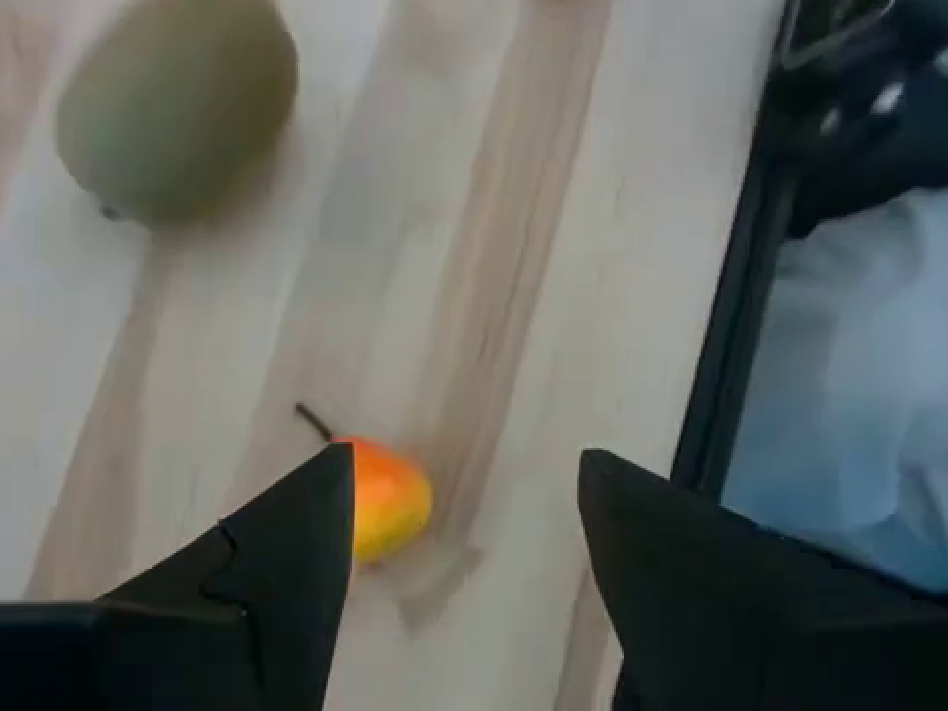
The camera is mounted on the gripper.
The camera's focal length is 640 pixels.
> Suppose someone pokes the brown-green kiwi so it slides right in the picture; does it go toward the centre or away from the centre of the frame?
(1) toward the centre (2) away from the centre
(1) toward the centre
> If I poke the brown-green kiwi on its right side, will it slide toward the centre of the photo?
(1) no (2) yes
(1) no
> If the photo were a map with north at the top, would the small orange-yellow fruit at x=374, y=500 be north of the brown-green kiwi?
(1) yes (2) no
(2) no
